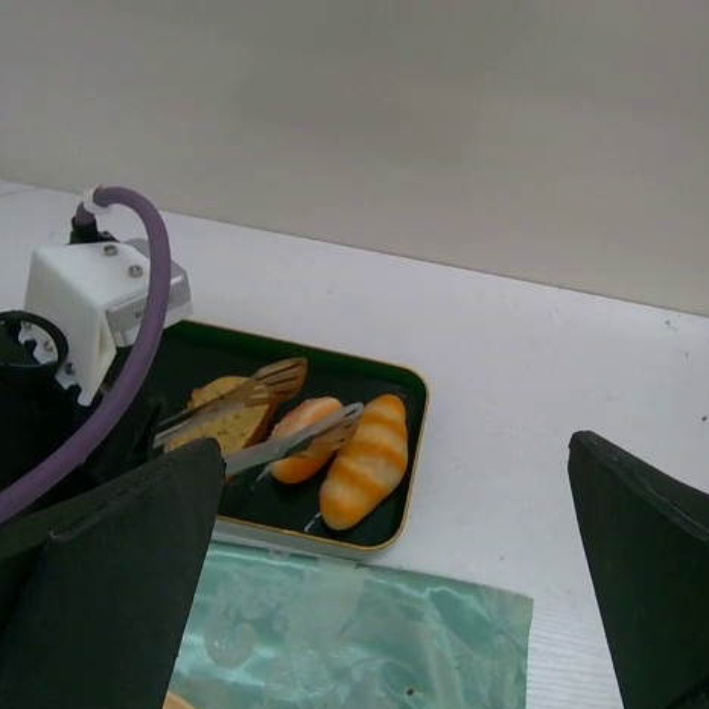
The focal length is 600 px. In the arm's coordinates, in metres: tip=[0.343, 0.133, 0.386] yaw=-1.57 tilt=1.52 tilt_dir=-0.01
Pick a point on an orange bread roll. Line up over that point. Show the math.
Orange bread roll: pixel (367, 470)
Where the gripper would land: (355, 693)
Error right in the picture: about 0.000 m
Error up in the picture: about 0.159 m
Picture right, in the arm's axes = (cos(yaw), sin(yaw)) = (cos(-1.57), sin(-1.57)) = (0.001, -1.000)
Picture up, in the arm's axes = (-sin(yaw), cos(yaw)) = (1.000, 0.001)
Move = error right * picture right + error up * picture up = 0.000 * (0.001, -1.000) + 0.159 * (1.000, 0.001) = (0.159, 0.000) m
Goal = tip + move = (0.343, 0.133) + (0.159, 0.000) = (0.502, 0.133) m
Length of the move = sqrt(0.159^2 + 0.000^2) = 0.159 m
Lined up before moving (within 0.02 m)? 0.159 >= 0.02, so no
